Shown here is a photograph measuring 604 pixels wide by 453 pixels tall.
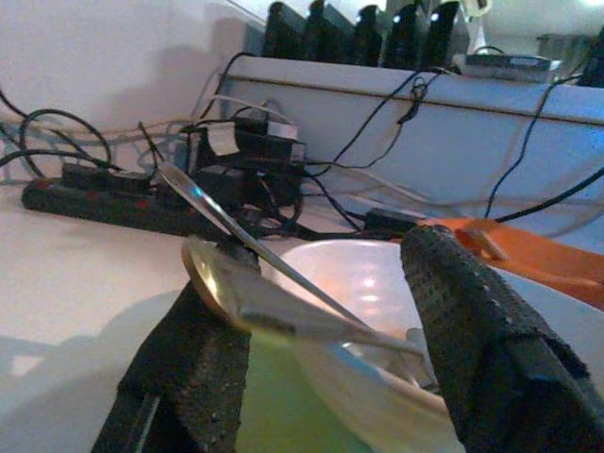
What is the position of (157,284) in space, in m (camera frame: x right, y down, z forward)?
(-0.120, 0.044, 0.304)

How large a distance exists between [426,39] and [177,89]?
0.418m

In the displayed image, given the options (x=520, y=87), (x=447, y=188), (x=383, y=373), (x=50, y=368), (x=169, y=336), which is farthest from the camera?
(x=447, y=188)

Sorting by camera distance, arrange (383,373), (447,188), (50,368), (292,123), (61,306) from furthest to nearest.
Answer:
(292,123), (447,188), (61,306), (50,368), (383,373)

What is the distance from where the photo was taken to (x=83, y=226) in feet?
1.293

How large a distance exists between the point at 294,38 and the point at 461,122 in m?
0.357

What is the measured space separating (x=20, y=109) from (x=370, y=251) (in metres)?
0.477

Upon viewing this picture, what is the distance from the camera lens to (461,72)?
49.7 centimetres

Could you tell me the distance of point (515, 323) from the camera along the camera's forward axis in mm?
62

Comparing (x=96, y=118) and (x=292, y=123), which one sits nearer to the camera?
(x=96, y=118)

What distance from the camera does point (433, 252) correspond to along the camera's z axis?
87 millimetres

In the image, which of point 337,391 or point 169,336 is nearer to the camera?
point 169,336

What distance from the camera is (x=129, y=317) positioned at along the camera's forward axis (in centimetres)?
25.6

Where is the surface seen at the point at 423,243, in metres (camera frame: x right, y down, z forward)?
(0.029, 0.003, 0.095)

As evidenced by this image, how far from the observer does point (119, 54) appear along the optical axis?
54.3 centimetres

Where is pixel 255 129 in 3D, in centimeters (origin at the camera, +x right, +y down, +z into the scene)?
(-8.0, -15.7, 59.3)

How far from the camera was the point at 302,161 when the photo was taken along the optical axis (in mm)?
615

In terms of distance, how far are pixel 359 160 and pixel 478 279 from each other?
1.824 ft

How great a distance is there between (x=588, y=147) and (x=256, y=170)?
1.433 ft

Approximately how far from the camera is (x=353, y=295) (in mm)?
224

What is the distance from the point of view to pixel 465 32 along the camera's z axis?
0.635 m

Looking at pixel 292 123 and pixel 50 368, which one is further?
pixel 292 123

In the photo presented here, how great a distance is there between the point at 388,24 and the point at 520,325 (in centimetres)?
69.0
